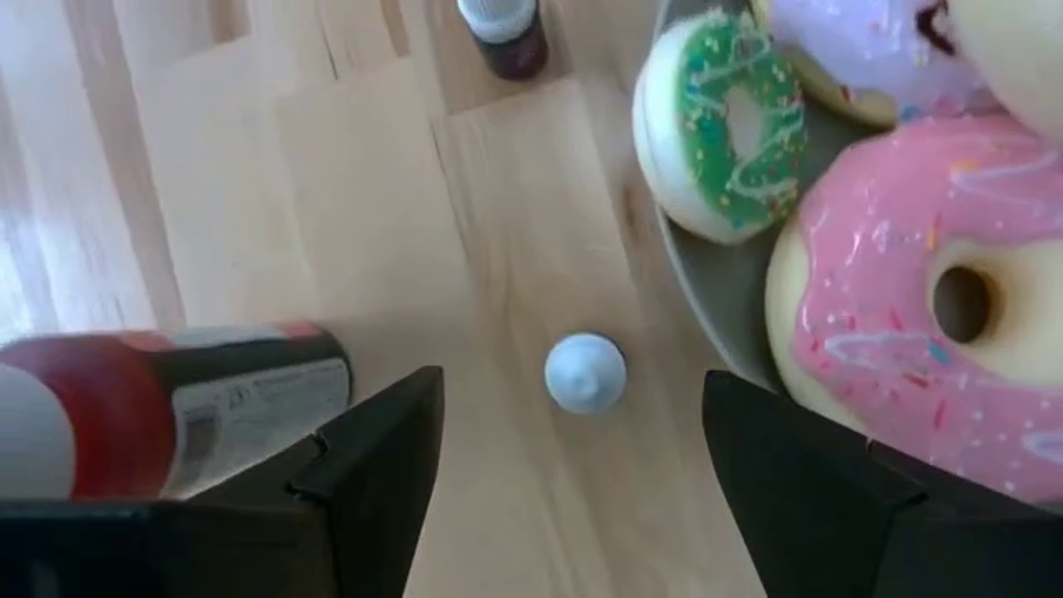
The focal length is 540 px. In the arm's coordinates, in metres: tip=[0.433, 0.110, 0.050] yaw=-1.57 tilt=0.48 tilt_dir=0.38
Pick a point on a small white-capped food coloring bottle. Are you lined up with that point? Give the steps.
Small white-capped food coloring bottle: at (585, 372)
Going straight down, the gripper lands at: (585, 397)
Error right in the image ~ 0.000 m
Error up in the image ~ 0.005 m
Image right, in the arm's axes = (cos(yaw), sin(yaw)) = (cos(-1.57), sin(-1.57)) = (0.001, -1.000)
Image up, in the arm's axes = (-sin(yaw), cos(yaw)) = (1.000, 0.001)
Move = error right * image right + error up * image up = 0.000 * (0.001, -1.000) + 0.005 * (1.000, 0.001) = (0.005, 0.000) m
New position = tip + move = (0.433, 0.110) + (0.005, 0.000) = (0.438, 0.110) m
Length of the move = sqrt(0.005**2 + 0.000**2) = 0.005 m
Lined up (within 0.02 m)? 0.005 < 0.02, so yes
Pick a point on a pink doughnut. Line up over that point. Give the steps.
Pink doughnut: at (930, 316)
Going straight down, the gripper lands at: (585, 397)
Error right in the image ~ 0.069 m
Error up in the image ~ 0.016 m
Image right, in the arm's axes = (cos(yaw), sin(yaw)) = (cos(-1.57), sin(-1.57)) = (0.001, -1.000)
Image up, in the arm's axes = (-sin(yaw), cos(yaw)) = (1.000, 0.001)
Move = error right * image right + error up * image up = 0.069 * (0.001, -1.000) + 0.016 * (1.000, 0.001) = (0.016, -0.069) m
New position = tip + move = (0.433, 0.110) + (0.016, -0.069) = (0.449, 0.041) m
Length of the move = sqrt(0.016**2 + (-0.069)**2) = 0.071 m
Lined up to begin with (within 0.02 m)? 0.071 >= 0.02, so no
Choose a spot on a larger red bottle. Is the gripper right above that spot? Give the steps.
Larger red bottle: at (166, 407)
Going straight down, the gripper lands at: (585, 397)
Error right in the image ~ -0.069 m
Error up in the image ~ 0.000 m
Image right, in the arm's axes = (cos(yaw), sin(yaw)) = (cos(-1.57), sin(-1.57)) = (0.001, -1.000)
Image up, in the arm's axes = (-sin(yaw), cos(yaw)) = (1.000, 0.001)
Move = error right * image right + error up * image up = -0.069 * (0.001, -1.000) + 0.000 * (1.000, 0.001) = (0.000, 0.069) m
New position = tip + move = (0.433, 0.110) + (0.000, 0.069) = (0.433, 0.179) m
Length of the move = sqrt(0.000**2 + 0.069**2) = 0.069 m
Lined up (within 0.02 m)? 0.069 >= 0.02, so no
